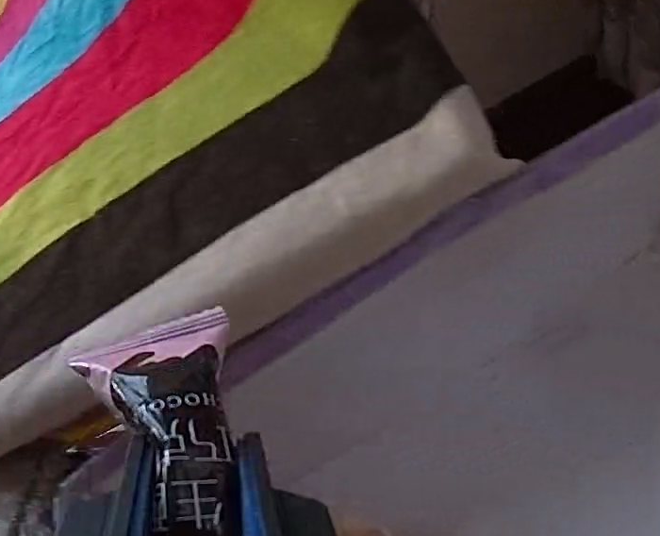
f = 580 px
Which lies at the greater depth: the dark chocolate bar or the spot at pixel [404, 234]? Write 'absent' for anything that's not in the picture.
the spot at pixel [404, 234]
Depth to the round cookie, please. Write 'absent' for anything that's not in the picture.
absent
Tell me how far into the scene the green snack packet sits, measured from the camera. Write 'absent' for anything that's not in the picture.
absent
